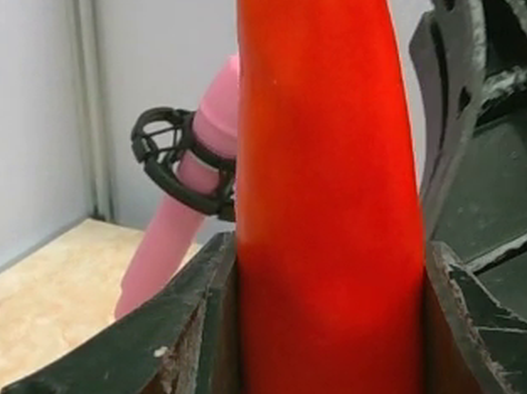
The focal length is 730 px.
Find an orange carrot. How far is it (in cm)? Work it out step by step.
Pixel: (325, 47)
Endpoints: (236, 167), (413, 163)
Apparent size = √((413 − 236)² + (167 − 163)²) = 177 px
Real size ≈ 2.8 cm
Distance from the camera = focal length × real size / apparent size = 730 × 2.8 / 177 = 11.5 cm
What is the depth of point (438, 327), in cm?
10.9
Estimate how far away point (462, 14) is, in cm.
19.4
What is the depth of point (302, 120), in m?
0.109
